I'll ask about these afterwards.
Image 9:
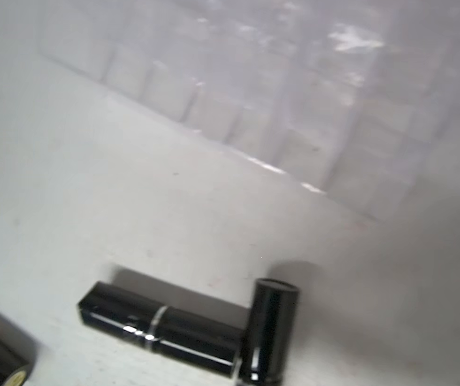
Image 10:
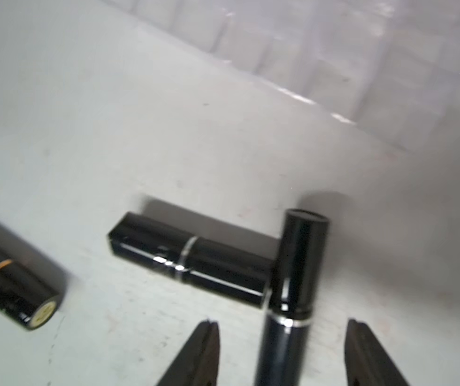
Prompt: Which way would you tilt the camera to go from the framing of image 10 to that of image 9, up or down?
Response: Up.

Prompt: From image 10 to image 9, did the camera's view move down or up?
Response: Up.

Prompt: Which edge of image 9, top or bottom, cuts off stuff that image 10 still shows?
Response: Bottom.

